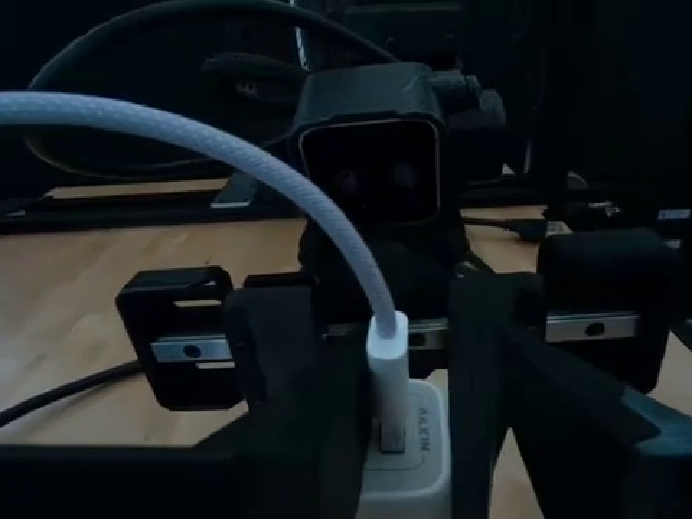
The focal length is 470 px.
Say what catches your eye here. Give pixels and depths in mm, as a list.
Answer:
- USB [214, 144]: 68 mm

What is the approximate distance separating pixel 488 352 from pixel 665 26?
61.0cm

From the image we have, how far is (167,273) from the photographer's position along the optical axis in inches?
6.67

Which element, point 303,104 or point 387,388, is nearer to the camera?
point 387,388

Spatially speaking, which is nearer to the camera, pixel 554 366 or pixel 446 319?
pixel 554 366

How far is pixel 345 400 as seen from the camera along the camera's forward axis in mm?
71

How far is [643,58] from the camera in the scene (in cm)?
53.5

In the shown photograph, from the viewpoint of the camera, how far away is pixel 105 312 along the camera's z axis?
443 mm

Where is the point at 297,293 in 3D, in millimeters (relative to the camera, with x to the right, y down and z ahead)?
(-14, 10, 145)

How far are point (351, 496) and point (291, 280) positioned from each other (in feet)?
0.290

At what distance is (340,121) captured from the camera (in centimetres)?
14.2

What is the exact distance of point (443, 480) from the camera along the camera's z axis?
0.282ft

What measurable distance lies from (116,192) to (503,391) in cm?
70.9

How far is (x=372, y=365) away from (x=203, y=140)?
0.047m

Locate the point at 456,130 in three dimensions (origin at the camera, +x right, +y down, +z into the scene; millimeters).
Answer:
(36, -41, 148)

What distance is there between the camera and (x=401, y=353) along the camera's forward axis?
0.277 ft

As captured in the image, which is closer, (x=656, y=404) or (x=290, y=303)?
(x=656, y=404)

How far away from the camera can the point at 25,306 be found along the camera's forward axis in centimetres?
46.1
